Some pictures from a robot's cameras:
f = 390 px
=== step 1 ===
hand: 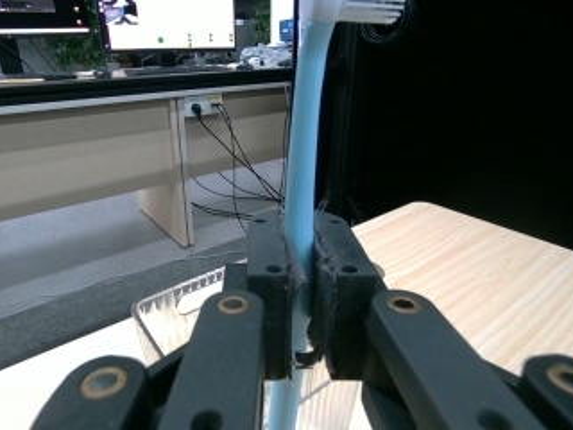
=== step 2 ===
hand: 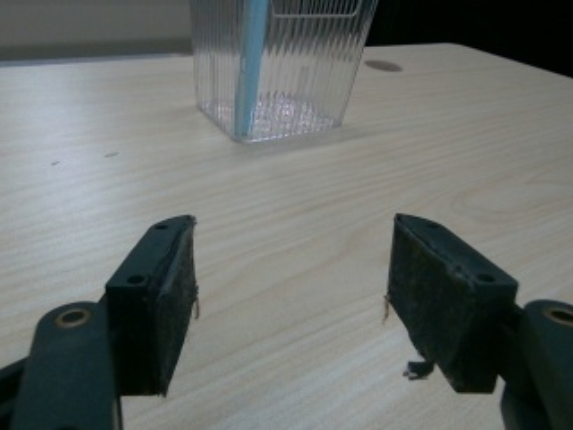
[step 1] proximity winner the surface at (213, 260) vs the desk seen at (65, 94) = The desk seen at (65, 94)
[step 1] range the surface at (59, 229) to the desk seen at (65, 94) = 1.32 m
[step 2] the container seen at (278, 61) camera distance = 0.25 m
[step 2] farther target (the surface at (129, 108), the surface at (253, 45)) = The surface at (129, 108)
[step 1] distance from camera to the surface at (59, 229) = 1.94 m
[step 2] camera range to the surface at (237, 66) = 0.25 m
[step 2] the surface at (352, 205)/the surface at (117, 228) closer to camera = The surface at (117, 228)
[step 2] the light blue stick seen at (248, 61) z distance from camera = 0.24 m
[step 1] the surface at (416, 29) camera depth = 1.14 m
